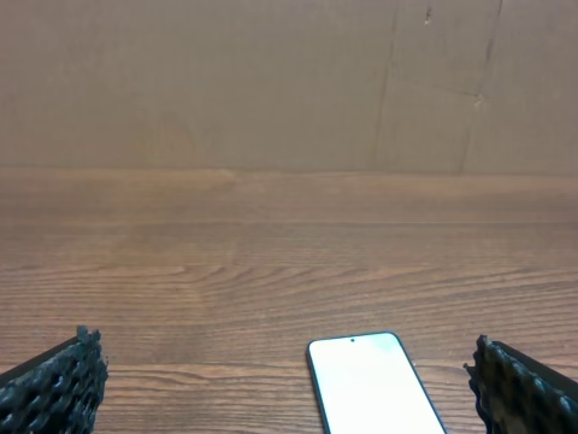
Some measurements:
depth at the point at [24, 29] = 52.9 cm
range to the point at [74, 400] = 8.5 cm
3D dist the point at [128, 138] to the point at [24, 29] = 18.8 cm
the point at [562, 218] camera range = 51.3 cm
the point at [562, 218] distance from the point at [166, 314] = 50.8 cm
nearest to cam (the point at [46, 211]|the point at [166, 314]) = the point at [166, 314]
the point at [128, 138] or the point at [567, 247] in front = the point at [567, 247]
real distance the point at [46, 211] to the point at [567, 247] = 63.7 cm
